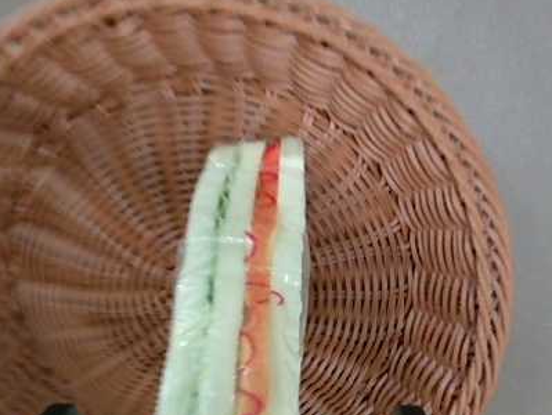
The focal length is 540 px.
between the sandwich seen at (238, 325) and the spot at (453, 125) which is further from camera The spot at (453, 125)
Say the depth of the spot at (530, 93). 27.4 centimetres
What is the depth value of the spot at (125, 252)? 28.8 centimetres
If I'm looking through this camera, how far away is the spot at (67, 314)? 29.5 centimetres
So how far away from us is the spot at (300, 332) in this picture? 20.4 centimetres
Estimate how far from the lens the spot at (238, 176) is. 24.4 centimetres
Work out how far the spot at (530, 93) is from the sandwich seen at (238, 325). 19.2 centimetres
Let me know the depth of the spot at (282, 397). 18.4 centimetres
